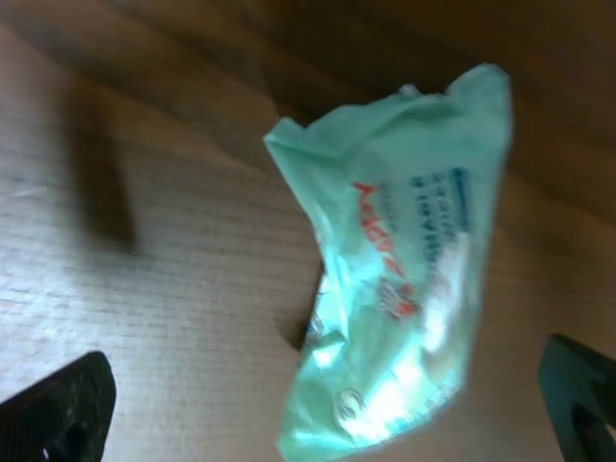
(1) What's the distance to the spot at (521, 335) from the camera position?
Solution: 18.8 cm.
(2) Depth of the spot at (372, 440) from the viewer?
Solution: 12.1 cm.
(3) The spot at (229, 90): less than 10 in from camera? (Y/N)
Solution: Y.
